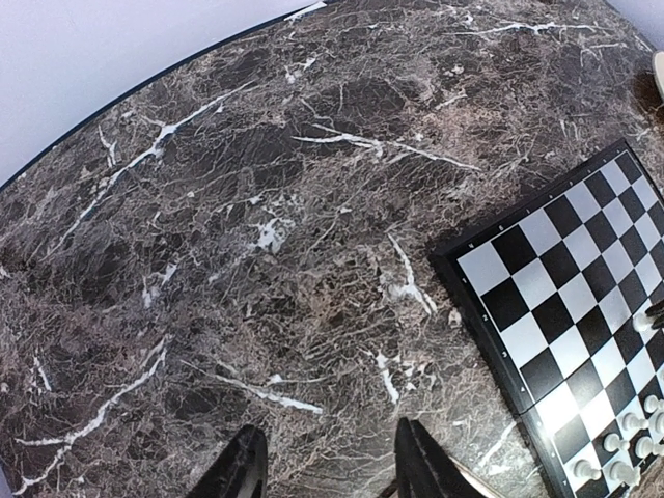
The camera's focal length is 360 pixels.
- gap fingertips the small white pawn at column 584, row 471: 0.254 meters
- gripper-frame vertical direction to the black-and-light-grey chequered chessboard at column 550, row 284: down
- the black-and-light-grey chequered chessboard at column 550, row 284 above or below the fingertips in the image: above
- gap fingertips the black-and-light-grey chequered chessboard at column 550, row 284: 0.234 meters
